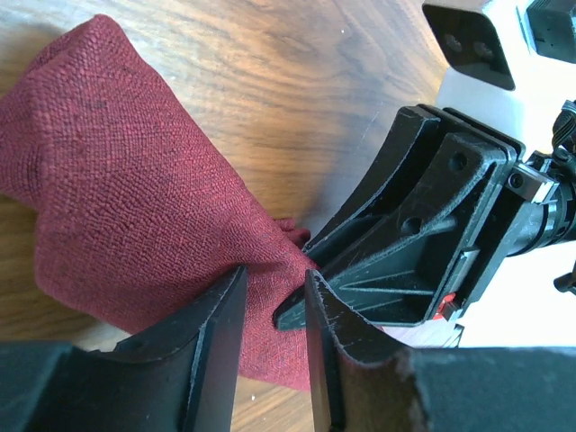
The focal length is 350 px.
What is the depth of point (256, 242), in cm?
13.7
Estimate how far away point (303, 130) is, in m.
0.185
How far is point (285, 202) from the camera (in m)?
0.190
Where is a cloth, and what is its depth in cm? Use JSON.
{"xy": [134, 197], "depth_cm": 9.8}
